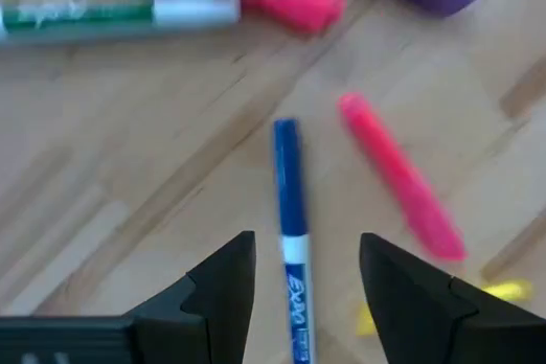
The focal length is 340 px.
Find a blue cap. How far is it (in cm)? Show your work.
Location: (290, 230)
Edge pixels: (284, 118), (294, 236)
Apparent span = √((294 - 284)² + (236 - 118)²) = 118 px
Real span ≈ 4.7 cm
Distance from the camera = focal length · real span / apparent span = 340 · 4.7 / 118 = 13.5 cm
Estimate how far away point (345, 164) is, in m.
0.15
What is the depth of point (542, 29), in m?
0.15
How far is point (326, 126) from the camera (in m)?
0.14
